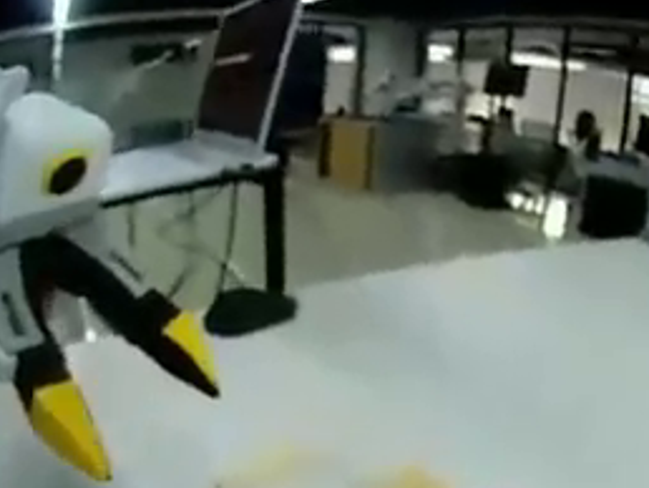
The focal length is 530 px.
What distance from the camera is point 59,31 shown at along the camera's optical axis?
4.920 meters

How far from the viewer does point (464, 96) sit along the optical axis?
5.076 metres

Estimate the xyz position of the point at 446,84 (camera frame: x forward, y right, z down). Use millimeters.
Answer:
(5149, 1157, -1666)

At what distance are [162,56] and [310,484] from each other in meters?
5.566

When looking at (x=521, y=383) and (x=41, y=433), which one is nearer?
(x=41, y=433)

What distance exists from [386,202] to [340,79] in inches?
64.90

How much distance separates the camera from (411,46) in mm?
5372

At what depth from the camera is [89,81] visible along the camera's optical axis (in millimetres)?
5082

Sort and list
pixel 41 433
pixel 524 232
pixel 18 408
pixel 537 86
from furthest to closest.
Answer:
pixel 537 86, pixel 524 232, pixel 18 408, pixel 41 433

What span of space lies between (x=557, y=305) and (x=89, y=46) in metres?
5.687

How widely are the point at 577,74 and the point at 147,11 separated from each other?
4273 millimetres

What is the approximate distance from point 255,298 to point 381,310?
0.465 ft

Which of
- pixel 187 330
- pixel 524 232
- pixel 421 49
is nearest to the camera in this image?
pixel 187 330

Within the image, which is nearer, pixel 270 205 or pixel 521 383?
pixel 521 383

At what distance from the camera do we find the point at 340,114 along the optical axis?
5.289 meters

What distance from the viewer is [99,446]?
212 mm

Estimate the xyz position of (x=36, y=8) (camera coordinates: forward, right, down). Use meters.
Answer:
(4.790, -3.074, -2.778)

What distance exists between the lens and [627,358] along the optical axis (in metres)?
0.492

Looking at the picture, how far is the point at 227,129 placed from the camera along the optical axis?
74.0 centimetres

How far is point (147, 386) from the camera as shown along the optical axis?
0.436m

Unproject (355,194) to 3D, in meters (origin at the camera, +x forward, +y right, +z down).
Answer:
(4.835, 0.275, -0.450)

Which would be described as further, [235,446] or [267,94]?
[267,94]

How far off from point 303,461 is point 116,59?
5.665 meters
